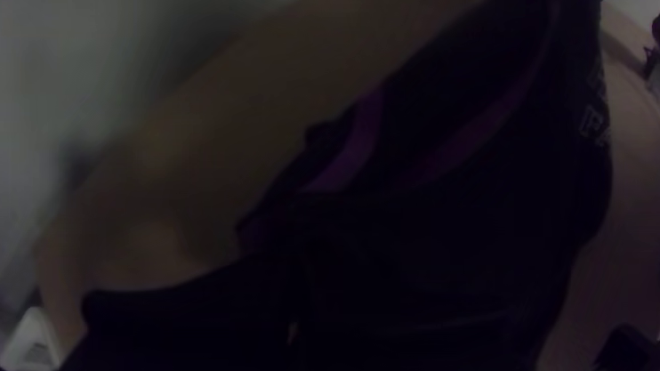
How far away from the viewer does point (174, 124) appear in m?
0.398

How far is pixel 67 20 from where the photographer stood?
0.972ft

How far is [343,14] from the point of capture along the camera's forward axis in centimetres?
45.4

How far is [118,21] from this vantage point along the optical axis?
37.3 centimetres

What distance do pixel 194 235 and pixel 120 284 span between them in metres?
0.120

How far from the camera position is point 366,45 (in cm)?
40.5

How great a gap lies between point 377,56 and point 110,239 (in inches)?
17.16

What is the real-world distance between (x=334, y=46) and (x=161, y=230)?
343mm

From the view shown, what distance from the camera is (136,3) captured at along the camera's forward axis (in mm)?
377

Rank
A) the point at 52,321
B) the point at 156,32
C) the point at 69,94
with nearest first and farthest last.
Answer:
1. the point at 52,321
2. the point at 69,94
3. the point at 156,32

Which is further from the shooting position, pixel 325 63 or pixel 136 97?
pixel 136 97

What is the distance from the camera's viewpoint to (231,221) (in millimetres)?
309

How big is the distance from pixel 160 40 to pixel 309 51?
292 mm

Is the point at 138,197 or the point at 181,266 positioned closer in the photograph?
the point at 181,266

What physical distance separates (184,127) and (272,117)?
0.134 m

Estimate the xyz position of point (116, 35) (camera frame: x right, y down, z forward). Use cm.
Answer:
(-35.9, -25.7, 38.5)

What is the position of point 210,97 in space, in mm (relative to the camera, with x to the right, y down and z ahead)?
(-172, -128, 409)

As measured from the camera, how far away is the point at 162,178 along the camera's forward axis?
1.156 feet

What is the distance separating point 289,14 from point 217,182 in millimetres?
342

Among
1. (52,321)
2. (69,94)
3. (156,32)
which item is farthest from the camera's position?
(156,32)

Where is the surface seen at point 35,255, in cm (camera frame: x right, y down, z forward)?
(-49.3, 13.2, 32.9)

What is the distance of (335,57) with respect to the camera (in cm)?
40.2

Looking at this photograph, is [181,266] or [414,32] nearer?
[181,266]
